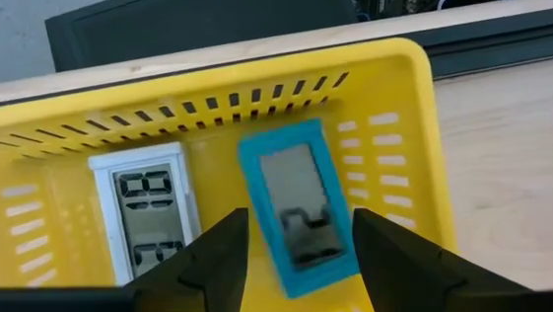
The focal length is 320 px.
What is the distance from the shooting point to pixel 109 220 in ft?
0.400

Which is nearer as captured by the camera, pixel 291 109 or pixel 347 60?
pixel 347 60

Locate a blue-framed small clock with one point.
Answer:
(297, 214)

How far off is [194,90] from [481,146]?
13.9 cm

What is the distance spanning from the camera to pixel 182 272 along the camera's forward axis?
0.063m

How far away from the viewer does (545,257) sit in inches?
6.30

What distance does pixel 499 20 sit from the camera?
13.7 centimetres

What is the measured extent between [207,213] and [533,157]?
0.160 metres

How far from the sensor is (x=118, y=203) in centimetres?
12.2

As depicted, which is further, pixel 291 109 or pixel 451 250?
pixel 291 109

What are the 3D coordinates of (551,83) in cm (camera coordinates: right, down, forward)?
(13.4, -3.5, 15.8)

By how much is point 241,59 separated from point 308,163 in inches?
1.97

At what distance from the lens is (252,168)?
11.9cm

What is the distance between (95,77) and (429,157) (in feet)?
0.417

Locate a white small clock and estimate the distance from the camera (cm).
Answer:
(145, 214), 12.4 cm

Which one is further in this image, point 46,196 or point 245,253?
point 46,196

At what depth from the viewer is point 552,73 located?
0.158m

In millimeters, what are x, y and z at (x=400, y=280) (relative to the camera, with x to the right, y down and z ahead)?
(29, 29, 75)

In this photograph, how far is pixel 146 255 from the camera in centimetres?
12.5
